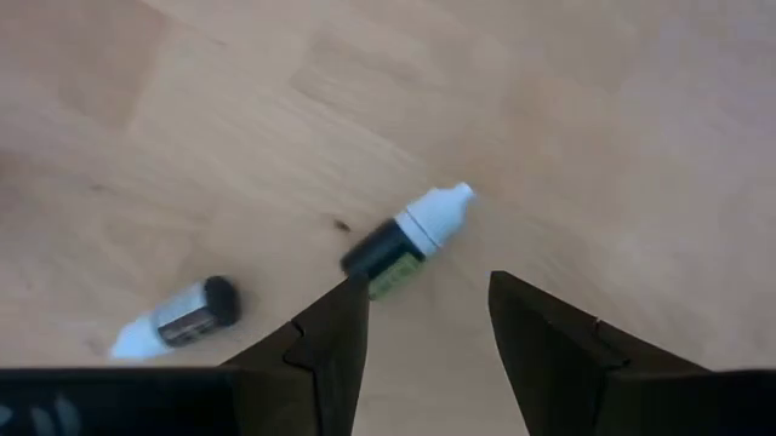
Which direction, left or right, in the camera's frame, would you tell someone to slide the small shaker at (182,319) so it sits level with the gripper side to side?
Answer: Right.
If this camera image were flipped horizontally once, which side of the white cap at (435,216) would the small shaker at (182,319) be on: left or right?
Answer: Right.
